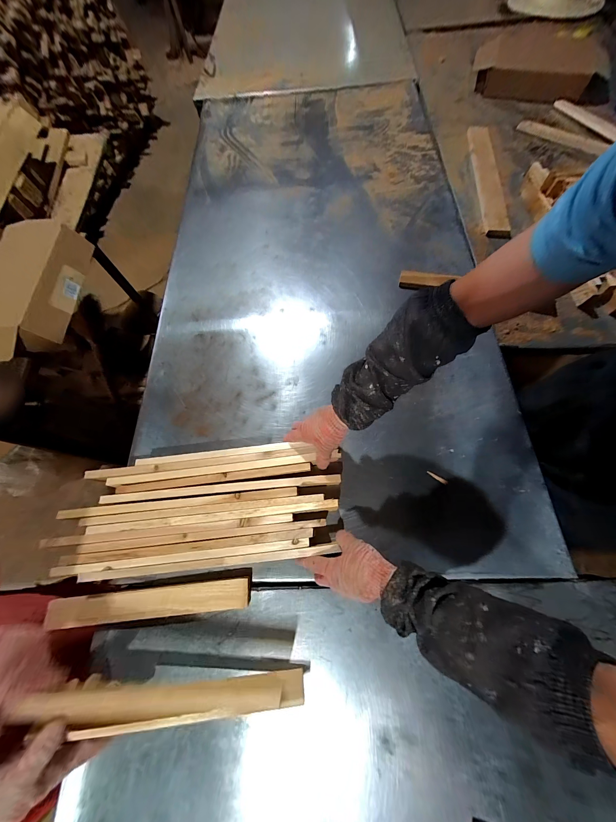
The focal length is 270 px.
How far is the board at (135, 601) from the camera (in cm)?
51.1
